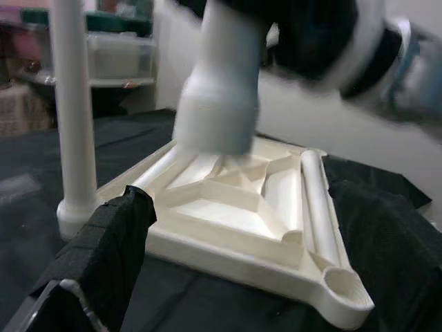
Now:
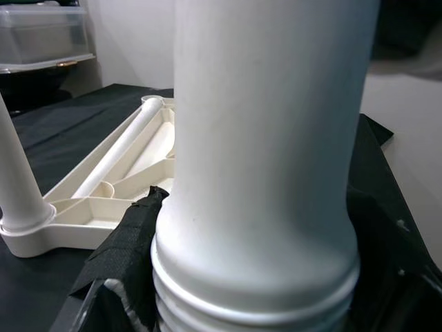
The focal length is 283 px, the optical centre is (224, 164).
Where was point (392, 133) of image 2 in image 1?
[430, 200]
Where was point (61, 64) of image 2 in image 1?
[126, 85]
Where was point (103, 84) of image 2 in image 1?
[156, 107]
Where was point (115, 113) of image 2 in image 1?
[163, 133]
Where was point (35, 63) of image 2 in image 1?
[105, 81]
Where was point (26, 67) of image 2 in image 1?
[98, 83]
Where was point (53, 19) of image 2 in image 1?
[129, 48]
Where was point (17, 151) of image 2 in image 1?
[89, 148]
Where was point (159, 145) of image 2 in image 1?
[197, 168]
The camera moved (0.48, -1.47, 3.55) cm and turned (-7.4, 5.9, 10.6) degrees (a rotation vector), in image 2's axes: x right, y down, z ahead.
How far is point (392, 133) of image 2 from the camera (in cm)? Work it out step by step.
Match in image 1: (430, 200)
Lens distortion: small
With the camera's turn undone = (430, 200) rotated by (7.4, -5.9, -10.6) degrees = (388, 129)
Parallax in x = 388 - 392 = -4 px, too small to triangulate
Estimated depth: about 83.5 cm
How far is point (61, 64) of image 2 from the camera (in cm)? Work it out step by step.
Match in image 1: (126, 85)
Lens distortion: small
With the camera's turn undone = (126, 85) rotated by (7.4, -5.9, -10.6) degrees = (69, 64)
Parallax in x = 69 - 61 = 8 px, too small to triangulate
Estimated depth: about 79.1 cm
